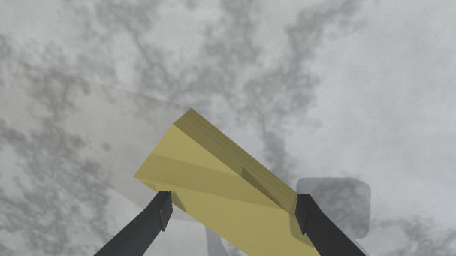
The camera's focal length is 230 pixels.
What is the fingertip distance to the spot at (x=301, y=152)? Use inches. 3.1 in
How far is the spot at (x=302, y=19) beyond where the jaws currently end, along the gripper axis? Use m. 0.057 m
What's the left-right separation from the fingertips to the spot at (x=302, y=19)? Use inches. right: 1.8 in
